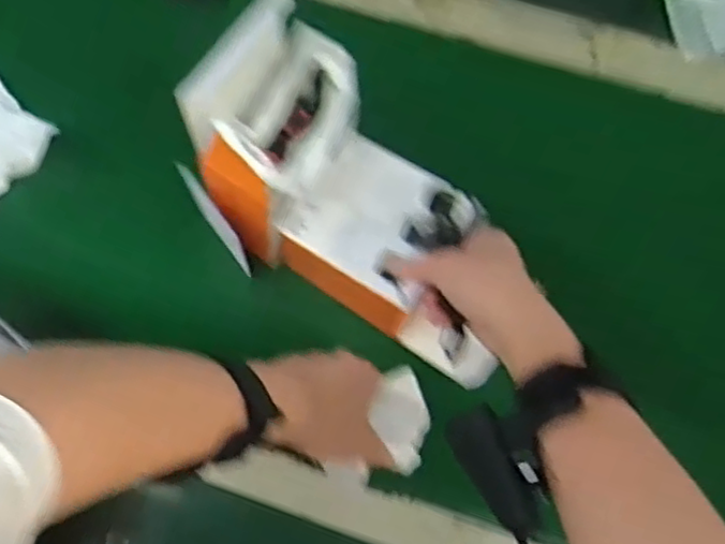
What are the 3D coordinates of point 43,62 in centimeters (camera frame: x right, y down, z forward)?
(-30.8, -20.0, 65.8)

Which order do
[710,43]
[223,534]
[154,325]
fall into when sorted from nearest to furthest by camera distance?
[223,534], [154,325], [710,43]

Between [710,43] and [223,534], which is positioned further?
[710,43]

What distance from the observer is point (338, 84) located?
19.48 inches

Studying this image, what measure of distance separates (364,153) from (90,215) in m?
0.233

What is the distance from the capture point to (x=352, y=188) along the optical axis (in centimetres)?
53.4

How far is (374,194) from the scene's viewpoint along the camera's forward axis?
0.532 meters

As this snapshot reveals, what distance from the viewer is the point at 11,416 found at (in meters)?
0.195

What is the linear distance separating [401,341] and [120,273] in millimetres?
244

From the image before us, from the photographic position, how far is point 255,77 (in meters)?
0.479

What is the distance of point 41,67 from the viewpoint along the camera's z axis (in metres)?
0.660

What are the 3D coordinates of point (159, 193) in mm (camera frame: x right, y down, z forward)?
(-173, -65, 582)

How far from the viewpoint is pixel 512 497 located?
14.57 inches

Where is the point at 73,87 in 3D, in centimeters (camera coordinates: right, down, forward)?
(-27.6, -17.4, 65.3)

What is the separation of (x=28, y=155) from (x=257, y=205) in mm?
221

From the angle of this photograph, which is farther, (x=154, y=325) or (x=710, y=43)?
(x=710, y=43)

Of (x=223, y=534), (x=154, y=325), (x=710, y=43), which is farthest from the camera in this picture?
(x=710, y=43)

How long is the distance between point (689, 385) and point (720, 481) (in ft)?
0.404

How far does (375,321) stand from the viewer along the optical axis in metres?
0.562

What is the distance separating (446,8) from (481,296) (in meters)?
0.348

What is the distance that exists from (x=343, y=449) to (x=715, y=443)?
0.614 metres

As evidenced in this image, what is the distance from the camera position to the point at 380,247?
51.7 centimetres
